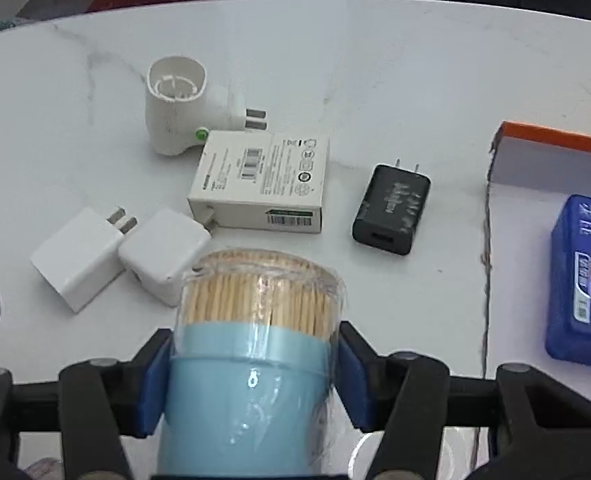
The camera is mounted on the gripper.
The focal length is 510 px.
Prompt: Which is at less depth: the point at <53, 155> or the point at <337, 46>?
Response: The point at <53, 155>.

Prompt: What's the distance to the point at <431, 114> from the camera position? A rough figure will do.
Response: 14 inches.

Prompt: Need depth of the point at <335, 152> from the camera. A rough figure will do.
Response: 13 inches.

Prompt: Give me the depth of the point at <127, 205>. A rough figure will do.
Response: 13 inches.

